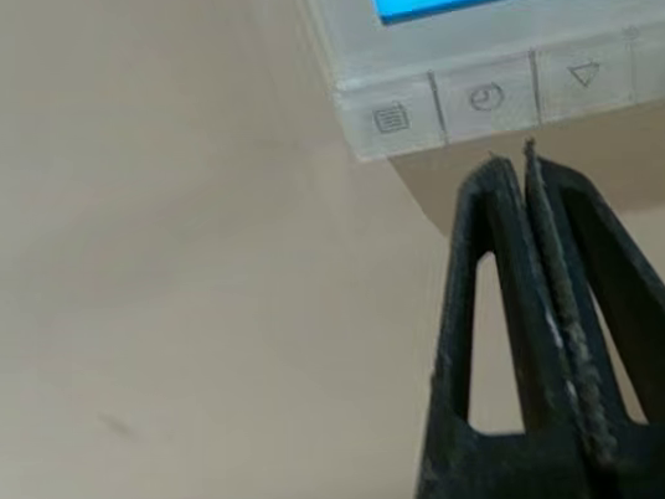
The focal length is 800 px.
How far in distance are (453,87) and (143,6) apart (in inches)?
2.62

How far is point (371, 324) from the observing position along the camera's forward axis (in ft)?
0.700

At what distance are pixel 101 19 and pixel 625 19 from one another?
0.097m

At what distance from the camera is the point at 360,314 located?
8.28 inches

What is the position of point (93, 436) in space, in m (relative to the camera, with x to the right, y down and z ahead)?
(-0.070, 0.056, 0.249)

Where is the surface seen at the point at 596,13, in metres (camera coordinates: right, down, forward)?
(0.038, -0.034, 0.111)

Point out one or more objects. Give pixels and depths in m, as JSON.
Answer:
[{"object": "buttons", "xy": [587, 77], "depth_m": 0.118}]

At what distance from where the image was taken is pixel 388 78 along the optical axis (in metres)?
0.119

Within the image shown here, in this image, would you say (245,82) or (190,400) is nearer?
(245,82)

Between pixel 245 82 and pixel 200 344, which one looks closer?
pixel 245 82

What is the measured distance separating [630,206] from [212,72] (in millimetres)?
98

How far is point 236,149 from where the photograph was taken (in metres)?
0.175

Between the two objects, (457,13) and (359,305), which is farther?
(359,305)

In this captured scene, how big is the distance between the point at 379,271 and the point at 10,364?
0.105 metres

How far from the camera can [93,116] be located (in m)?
0.170

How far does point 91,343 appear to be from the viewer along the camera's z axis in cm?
22.0

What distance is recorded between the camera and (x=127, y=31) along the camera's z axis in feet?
0.514

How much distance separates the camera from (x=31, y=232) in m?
0.193
